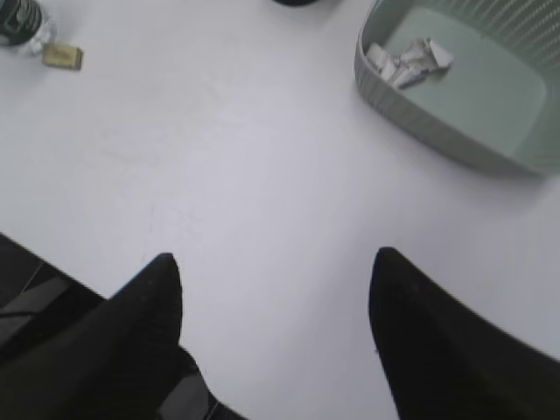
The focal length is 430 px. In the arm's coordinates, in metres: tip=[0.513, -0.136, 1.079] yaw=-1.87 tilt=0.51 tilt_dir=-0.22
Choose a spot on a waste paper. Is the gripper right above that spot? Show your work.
Waste paper: pixel (407, 62)
Going straight down, the gripper lands at: (283, 246)
Gap right in the picture ~ 0.119 m
Gap up in the picture ~ 0.176 m
Picture right, in the arm's axes = (cos(yaw), sin(yaw)) = (cos(-1.87), sin(-1.87)) = (-0.295, -0.956)
Picture up, in the arm's axes = (-sin(yaw), cos(yaw)) = (0.956, -0.295)
Move = gap right * picture right + gap up * picture up = 0.119 * (-0.295, -0.956) + 0.176 * (0.956, -0.295) = (0.133, -0.166) m
New position = tip + move = (0.513, -0.136) + (0.133, -0.166) = (0.646, -0.302) m
Length of the move = sqrt(0.133**2 + (-0.166)**2) = 0.213 m
Lined up (within 0.02 m)? 0.213 >= 0.02, so no
